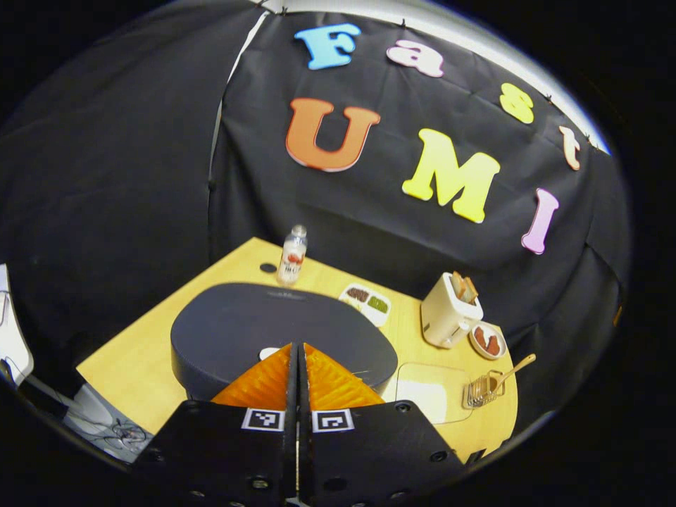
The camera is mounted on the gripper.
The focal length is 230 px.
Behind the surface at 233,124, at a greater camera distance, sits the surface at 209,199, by 140 millimeters.
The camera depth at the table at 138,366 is 227 millimeters.
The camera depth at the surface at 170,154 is 515 millimeters.
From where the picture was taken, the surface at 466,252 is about 746 millimeters away.
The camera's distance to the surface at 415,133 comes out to 623 millimeters.
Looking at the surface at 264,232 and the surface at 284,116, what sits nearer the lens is the surface at 284,116.
